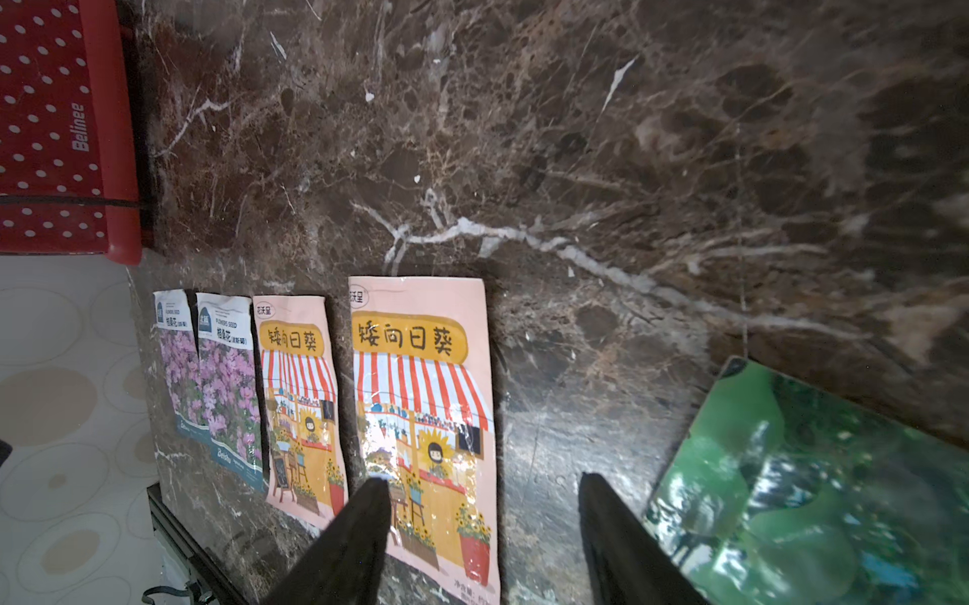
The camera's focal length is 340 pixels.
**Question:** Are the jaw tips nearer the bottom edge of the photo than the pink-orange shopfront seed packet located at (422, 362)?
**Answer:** Yes.

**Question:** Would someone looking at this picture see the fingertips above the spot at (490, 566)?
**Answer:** Yes.

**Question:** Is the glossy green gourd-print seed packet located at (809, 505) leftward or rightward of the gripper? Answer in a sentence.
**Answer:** To grasp the glossy green gourd-print seed packet located at (809, 505), the jaws have to slide right.

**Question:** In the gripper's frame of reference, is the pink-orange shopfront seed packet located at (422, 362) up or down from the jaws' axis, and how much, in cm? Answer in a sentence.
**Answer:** The TCP, moving up or down in the tool frame to center on the pink-orange shopfront seed packet located at (422, 362), needs to go 2.4 centimeters down.

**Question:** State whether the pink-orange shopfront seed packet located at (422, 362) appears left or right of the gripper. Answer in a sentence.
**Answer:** To line up with the pink-orange shopfront seed packet located at (422, 362), the gripper must shift left.

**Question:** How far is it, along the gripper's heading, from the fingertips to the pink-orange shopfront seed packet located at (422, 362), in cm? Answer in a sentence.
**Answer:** The along-axis distance from the fingertips to the pink-orange shopfront seed packet located at (422, 362) works out to 9.1 centimeters.

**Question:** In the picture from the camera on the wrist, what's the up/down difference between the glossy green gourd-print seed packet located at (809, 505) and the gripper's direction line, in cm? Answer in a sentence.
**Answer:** From the hand camera's perspective, the glossy green gourd-print seed packet located at (809, 505) is offset from the gripper centerline by 1.0 centimeters down.

